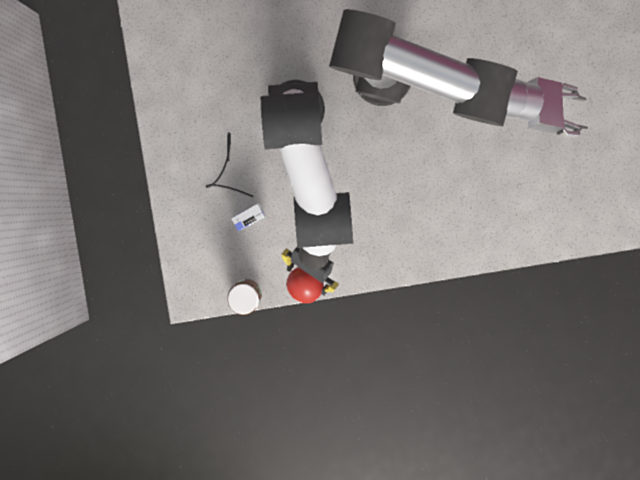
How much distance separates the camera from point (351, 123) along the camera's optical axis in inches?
131.67

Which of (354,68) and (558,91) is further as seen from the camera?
(558,91)

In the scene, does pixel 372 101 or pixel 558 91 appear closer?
pixel 558 91

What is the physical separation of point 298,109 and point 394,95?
1.791ft

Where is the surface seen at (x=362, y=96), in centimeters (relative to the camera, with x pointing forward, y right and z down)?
(331.0, 9.2, -31.2)

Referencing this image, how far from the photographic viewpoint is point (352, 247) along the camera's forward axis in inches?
131.94

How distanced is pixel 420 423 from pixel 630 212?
118.9 centimetres

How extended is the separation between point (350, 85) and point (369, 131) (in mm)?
109

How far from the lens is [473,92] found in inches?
111.97

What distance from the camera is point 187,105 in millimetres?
3345

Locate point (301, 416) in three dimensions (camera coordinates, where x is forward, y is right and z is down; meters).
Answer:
(4.306, -0.052, 0.499)

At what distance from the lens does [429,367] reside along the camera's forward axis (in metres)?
4.300

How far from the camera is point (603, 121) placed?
334.2 centimetres

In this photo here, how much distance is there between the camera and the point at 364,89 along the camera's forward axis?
3210 mm

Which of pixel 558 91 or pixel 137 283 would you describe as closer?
pixel 558 91

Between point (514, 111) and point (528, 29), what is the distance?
1.643 feet

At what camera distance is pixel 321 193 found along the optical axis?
9.147ft

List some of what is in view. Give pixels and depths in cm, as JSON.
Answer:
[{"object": "jar", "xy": [244, 296], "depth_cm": 320.1}]
